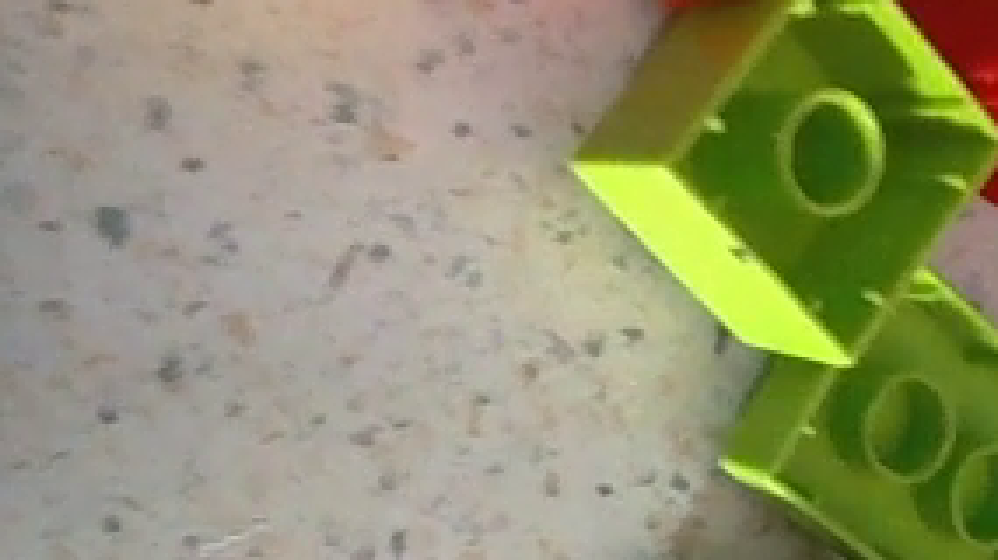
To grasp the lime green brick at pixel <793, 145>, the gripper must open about 0.037m.
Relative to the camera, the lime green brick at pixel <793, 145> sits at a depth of 0.143m.
